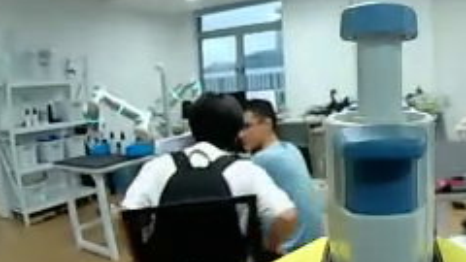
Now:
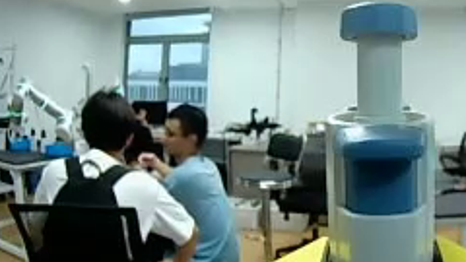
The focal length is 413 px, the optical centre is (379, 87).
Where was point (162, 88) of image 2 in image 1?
[239, 78]
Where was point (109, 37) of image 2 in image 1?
[180, 36]
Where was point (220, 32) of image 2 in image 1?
[292, 17]
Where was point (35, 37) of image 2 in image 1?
[106, 45]
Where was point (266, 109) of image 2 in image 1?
[346, 89]
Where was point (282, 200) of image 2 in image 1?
hidden
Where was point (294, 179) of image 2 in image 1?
hidden
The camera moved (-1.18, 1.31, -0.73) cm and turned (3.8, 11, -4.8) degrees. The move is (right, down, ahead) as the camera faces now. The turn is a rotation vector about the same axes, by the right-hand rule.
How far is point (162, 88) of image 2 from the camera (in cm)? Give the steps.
Match in image 1: (239, 78)
Lens distortion: too large to triangulate
Depth ≈ 528.6 cm
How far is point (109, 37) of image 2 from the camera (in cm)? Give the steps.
Match in image 1: (180, 36)
Lens distortion: too large to triangulate
Depth ≈ 525.2 cm
